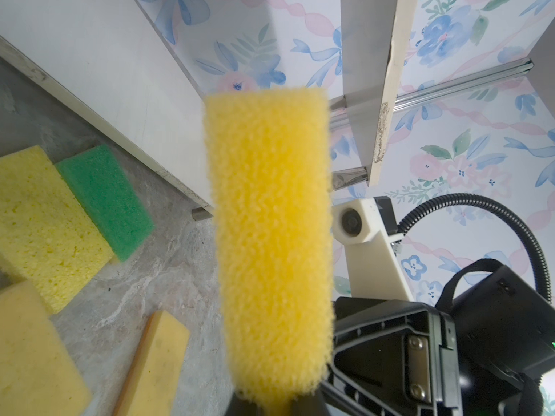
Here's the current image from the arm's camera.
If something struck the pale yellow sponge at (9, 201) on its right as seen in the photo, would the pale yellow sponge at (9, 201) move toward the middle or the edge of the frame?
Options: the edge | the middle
the edge
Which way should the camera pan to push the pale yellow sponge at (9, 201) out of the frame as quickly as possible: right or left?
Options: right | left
right
